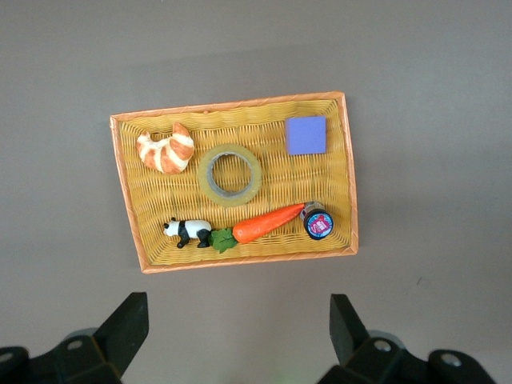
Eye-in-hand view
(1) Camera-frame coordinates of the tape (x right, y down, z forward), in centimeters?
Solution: [-5.6, 0.7, 54.8]
